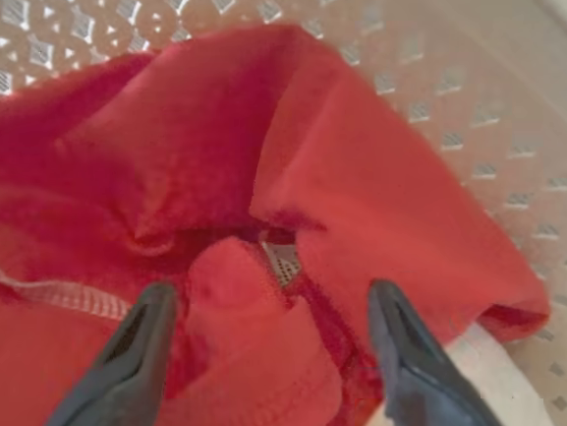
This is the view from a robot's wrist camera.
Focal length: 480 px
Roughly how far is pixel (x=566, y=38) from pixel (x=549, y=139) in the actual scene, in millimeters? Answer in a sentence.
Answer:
I'd say 64 mm.
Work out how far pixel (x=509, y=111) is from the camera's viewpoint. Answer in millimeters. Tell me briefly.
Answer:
257 mm.
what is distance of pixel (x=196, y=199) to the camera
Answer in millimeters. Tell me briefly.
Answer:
Estimated at 150 mm.
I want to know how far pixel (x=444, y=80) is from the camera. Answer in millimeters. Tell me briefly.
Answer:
Roughly 253 mm from the viewpoint.
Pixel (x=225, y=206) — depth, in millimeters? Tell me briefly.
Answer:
Roughly 152 mm from the viewpoint.
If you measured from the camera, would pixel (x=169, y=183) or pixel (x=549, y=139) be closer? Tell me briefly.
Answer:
Going with pixel (x=169, y=183).
